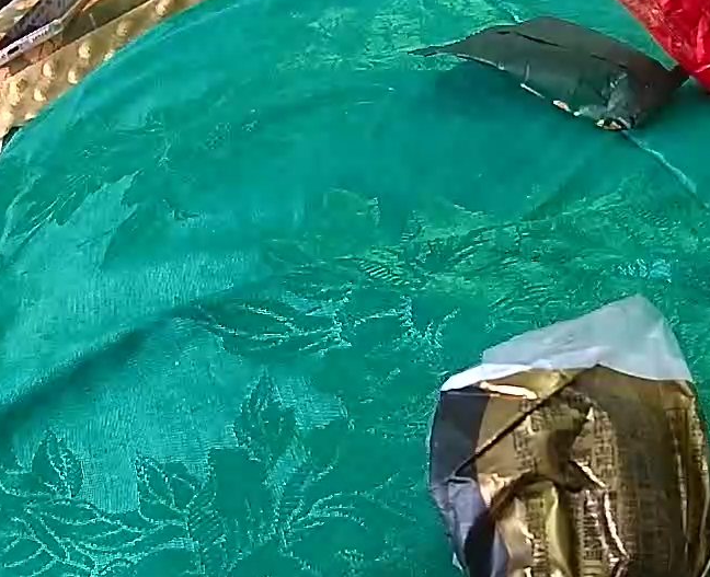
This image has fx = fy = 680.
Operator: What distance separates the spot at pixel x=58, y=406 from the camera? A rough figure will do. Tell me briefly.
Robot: Its depth is about 162 mm.
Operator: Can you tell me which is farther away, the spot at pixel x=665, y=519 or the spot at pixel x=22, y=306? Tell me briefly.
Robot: The spot at pixel x=22, y=306 is further away.
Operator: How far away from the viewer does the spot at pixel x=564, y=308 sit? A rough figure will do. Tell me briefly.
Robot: Approximately 146 mm.
